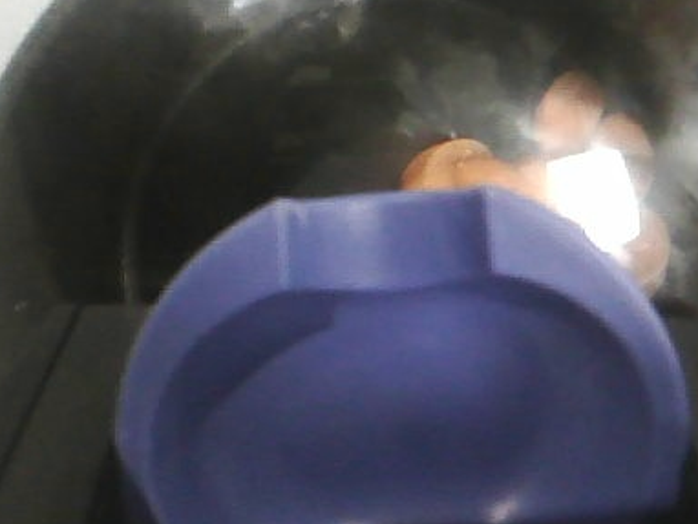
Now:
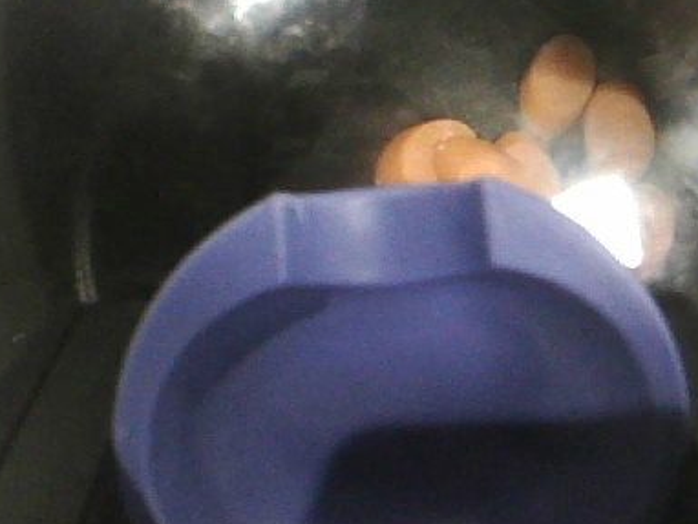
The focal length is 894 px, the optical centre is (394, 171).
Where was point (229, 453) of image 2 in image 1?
moved
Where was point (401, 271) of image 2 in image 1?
moved
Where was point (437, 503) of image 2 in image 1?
moved
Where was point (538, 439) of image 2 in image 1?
moved
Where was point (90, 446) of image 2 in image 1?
on the gripper
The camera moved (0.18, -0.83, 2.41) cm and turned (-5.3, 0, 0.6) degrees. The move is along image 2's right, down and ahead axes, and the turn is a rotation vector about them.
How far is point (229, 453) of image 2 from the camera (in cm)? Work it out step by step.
Match in image 1: it moved, so can't triangulate
Estimated depth ≈ 8.2 cm
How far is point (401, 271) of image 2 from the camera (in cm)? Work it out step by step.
Match in image 1: it moved, so can't triangulate
Estimated depth ≈ 7.7 cm
